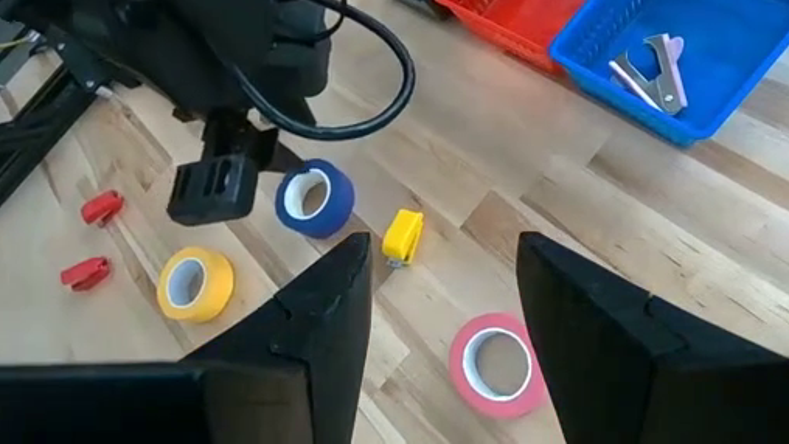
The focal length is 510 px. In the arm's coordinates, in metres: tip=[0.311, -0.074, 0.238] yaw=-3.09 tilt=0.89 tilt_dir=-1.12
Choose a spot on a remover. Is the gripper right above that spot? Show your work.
Remover: pixel (670, 87)
Going straight down, the gripper lands at: (592, 348)
Offset right in the picture ≈ 0.076 m
Offset up in the picture ≈ 0.161 m
Picture right, in the arm's axes = (cos(yaw), sin(yaw)) = (cos(-3.09), sin(-3.09)) = (-0.999, -0.052)
Picture up, in the arm's axes = (-sin(yaw), cos(yaw)) = (0.052, -0.999)
Move = offset right × picture right + offset up × picture up = 0.076 × (-0.999, -0.052) + 0.161 × (0.052, -0.999) = (-0.068, -0.165) m
New position = tip + move = (0.311, -0.074) + (-0.068, -0.165) = (0.243, -0.239) m
Length of the move = √((-0.068)² + (-0.165)²) = 0.178 m
Lined up (within 0.02 m)? 0.178 ≥ 0.02, so no
